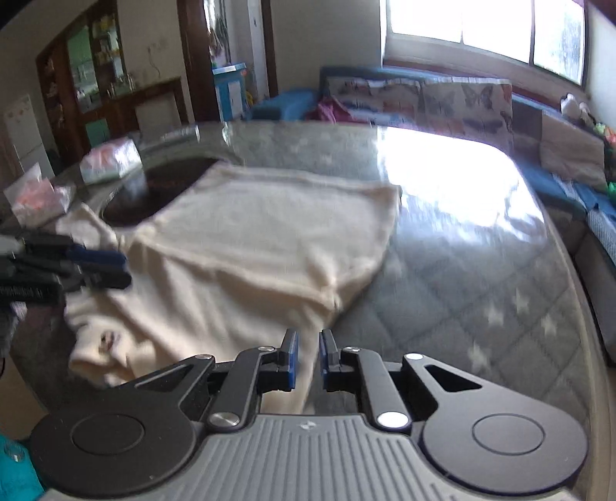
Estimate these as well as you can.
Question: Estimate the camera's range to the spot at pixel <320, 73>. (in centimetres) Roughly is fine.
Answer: ~166 centimetres

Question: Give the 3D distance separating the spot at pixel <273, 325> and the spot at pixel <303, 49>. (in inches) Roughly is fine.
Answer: ~85 inches

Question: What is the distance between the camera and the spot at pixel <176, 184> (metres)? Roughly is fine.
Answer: ~0.42 metres

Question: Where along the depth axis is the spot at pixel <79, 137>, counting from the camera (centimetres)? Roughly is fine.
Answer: ~246 centimetres

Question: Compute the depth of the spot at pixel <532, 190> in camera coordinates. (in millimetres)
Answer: ~368 millimetres

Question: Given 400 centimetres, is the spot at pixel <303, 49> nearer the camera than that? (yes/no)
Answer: yes

